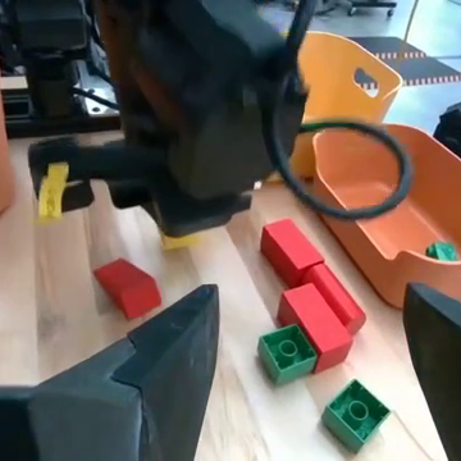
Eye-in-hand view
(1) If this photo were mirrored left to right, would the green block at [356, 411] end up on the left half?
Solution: Yes.
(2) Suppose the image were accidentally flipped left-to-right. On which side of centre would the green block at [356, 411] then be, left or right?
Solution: Left.
